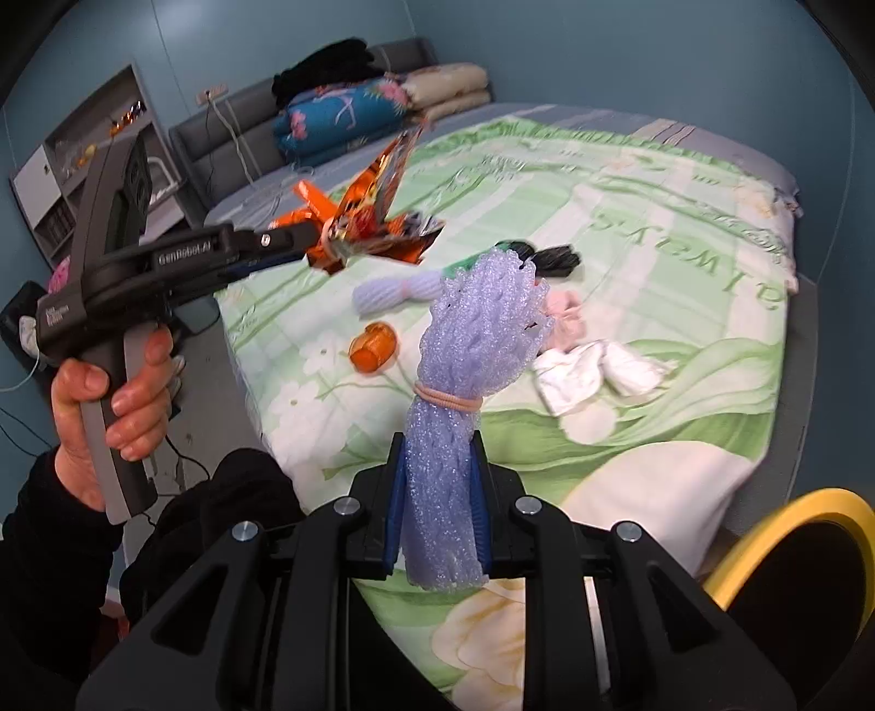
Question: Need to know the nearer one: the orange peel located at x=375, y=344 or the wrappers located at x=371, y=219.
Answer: I'd say the wrappers.

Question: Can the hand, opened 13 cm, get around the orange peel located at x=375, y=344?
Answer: Yes

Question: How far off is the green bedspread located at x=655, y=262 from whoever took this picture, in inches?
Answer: 15.0 in.

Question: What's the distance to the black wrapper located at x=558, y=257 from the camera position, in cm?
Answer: The black wrapper located at x=558, y=257 sits about 40.0 cm away.

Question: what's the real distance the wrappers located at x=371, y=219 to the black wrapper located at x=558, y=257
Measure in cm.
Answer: About 30.9 cm.

